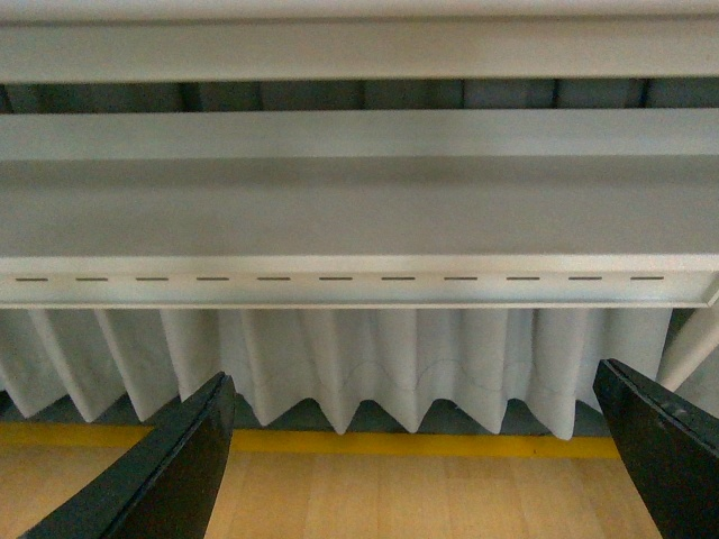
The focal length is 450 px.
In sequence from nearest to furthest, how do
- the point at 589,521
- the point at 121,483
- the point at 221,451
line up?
the point at 121,483 < the point at 221,451 < the point at 589,521

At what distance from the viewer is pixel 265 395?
2.668ft

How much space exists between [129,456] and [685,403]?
97mm

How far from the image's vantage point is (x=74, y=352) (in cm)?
80.9

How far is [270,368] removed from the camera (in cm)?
80.4

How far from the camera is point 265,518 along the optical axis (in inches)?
27.72

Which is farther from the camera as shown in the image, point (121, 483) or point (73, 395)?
point (73, 395)

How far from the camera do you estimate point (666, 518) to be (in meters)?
0.079

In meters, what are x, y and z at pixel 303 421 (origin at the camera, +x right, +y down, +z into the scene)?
(-0.106, 0.278, 0.847)

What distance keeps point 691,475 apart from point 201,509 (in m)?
0.086

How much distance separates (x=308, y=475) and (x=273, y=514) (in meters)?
0.083

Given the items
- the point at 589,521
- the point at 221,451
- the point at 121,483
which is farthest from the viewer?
the point at 589,521

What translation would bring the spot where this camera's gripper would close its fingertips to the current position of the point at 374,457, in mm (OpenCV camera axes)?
(18, 300, 686)

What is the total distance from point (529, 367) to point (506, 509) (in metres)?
0.243

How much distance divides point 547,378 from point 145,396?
2.402 feet

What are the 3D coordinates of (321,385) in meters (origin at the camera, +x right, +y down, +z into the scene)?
(-0.067, 0.197, 0.793)

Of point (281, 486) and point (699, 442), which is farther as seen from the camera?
point (281, 486)

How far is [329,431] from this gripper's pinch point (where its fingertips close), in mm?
780

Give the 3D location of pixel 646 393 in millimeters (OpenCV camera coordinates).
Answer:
(54, 22, 83)

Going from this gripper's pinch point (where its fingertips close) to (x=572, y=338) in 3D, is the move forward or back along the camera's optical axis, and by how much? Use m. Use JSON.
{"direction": "forward", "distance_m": 0.615}

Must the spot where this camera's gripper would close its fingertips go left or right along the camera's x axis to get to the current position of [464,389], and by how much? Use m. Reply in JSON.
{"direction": "right", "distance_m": 0.184}

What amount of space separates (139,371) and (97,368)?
0.357ft

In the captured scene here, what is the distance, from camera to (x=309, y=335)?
0.754m

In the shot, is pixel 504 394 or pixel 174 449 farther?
pixel 504 394

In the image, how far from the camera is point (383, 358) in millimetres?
774

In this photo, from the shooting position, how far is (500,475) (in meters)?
0.756

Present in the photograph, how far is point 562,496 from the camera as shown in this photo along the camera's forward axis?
720mm
